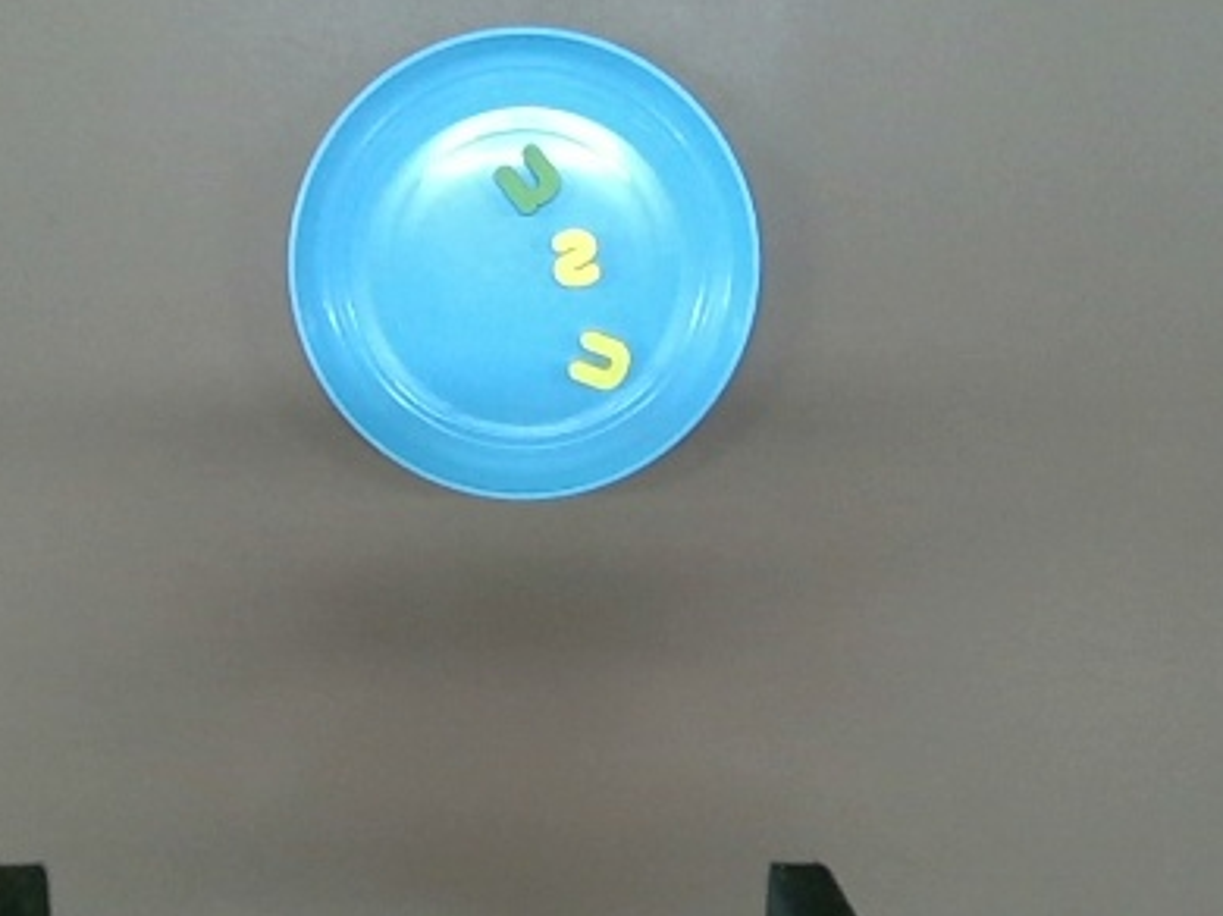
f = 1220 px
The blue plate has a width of 19.6 centimetres.
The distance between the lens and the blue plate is 52.3 centimetres.
